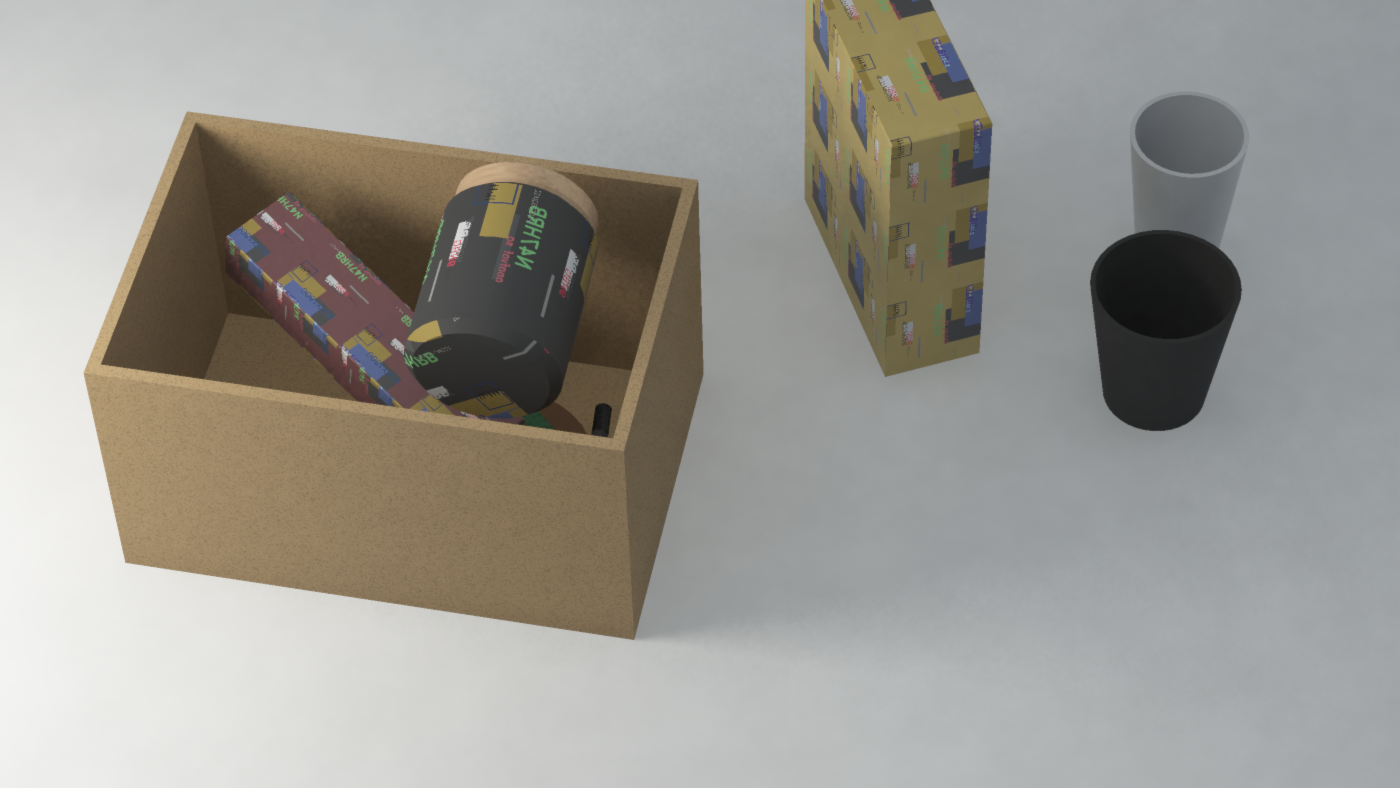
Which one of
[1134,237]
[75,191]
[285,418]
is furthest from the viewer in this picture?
[75,191]

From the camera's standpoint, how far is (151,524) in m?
2.185

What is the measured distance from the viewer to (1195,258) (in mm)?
2245

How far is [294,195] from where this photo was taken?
2240 mm

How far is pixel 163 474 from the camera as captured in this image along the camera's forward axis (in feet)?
7.041

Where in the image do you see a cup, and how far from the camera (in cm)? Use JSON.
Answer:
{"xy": [1186, 163], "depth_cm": 233.3}

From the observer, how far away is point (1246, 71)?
8.056ft

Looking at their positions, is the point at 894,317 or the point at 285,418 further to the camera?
the point at 894,317

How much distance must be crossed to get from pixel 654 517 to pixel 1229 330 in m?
0.349

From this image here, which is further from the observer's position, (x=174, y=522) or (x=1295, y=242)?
(x=1295, y=242)

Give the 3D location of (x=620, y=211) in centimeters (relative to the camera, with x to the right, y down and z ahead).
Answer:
(-4.5, -10.4, 219.4)

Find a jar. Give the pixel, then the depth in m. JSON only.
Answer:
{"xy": [504, 291], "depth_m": 2.079}

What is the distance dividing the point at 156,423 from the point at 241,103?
1.305ft

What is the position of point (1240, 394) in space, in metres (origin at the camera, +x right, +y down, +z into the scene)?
(0.321, 0.000, 2.284)

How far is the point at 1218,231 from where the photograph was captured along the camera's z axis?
2312 mm

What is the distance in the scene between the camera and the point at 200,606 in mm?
2199

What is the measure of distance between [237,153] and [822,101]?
34.6cm

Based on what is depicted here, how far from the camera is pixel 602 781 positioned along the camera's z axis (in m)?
2.117
